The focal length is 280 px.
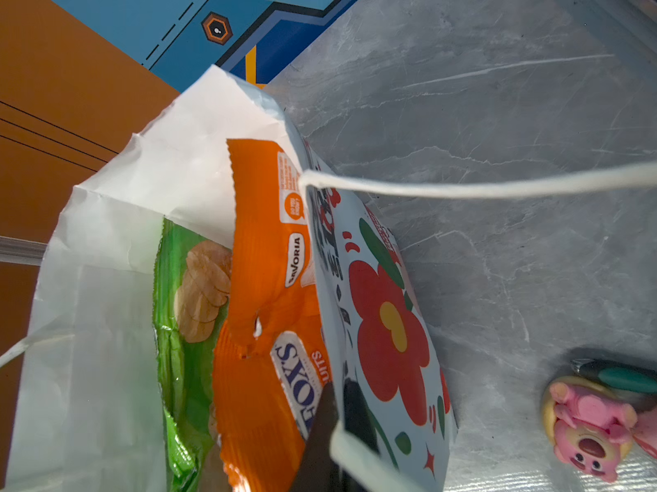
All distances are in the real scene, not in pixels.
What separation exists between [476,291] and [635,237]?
13.3 centimetres

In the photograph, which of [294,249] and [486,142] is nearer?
[294,249]

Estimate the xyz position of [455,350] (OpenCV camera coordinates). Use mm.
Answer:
(131, 100, 280)

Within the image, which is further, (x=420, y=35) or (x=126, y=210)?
(x=420, y=35)

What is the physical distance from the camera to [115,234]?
184 millimetres

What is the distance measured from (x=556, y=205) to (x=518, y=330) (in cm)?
12.0

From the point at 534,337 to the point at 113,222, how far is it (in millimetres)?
345

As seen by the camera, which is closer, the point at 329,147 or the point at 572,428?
the point at 572,428

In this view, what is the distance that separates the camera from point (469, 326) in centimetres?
27.7

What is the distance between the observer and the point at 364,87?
1.344 ft

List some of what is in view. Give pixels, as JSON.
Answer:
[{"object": "cord handle", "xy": [510, 187]}]

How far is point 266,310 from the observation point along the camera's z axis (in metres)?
0.116

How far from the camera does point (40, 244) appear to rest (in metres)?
0.774

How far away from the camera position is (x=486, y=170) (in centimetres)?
29.6

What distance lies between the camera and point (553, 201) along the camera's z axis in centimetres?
25.9

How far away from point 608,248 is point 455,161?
0.160 meters

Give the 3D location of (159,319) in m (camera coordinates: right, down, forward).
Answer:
(-0.105, 0.043, 0.179)

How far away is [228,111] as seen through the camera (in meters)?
0.136
